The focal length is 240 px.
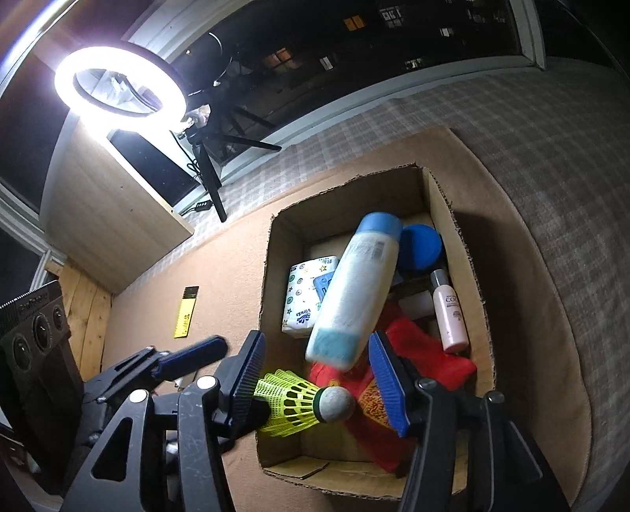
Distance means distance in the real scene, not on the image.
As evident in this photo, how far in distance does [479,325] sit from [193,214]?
0.619 meters

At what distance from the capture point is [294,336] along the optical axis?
0.227m

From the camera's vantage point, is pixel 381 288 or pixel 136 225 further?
pixel 136 225

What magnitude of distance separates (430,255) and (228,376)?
184 mm

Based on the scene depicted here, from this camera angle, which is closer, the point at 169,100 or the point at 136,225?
the point at 169,100

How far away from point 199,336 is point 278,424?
0.246 m

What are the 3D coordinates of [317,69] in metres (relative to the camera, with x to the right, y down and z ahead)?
(0.002, -0.410, 0.364)

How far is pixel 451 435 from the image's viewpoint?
5.0 cm

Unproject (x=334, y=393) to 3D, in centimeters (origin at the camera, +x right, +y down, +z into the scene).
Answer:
(1.2, 7.8, 14.4)

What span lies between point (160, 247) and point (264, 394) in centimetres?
52.7

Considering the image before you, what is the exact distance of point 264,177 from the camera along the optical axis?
446 mm

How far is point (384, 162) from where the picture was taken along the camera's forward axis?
30.1cm

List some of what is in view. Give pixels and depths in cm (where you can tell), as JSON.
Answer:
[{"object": "open cardboard box", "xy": [360, 199], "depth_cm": 23.6}, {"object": "tissue pack", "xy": [303, 292], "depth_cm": 22.7}, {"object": "blue cap", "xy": [380, 224]}, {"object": "yellow-and-black packet", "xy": [186, 313], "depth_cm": 38.6}, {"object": "red cloth", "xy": [425, 347], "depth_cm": 15.7}, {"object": "ring light", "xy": [118, 83]}]

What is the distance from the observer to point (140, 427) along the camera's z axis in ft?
0.159

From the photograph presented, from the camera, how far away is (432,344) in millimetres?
160

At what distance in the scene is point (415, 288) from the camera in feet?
0.682

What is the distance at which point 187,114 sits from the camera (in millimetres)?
317

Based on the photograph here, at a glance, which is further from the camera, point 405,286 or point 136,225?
point 136,225
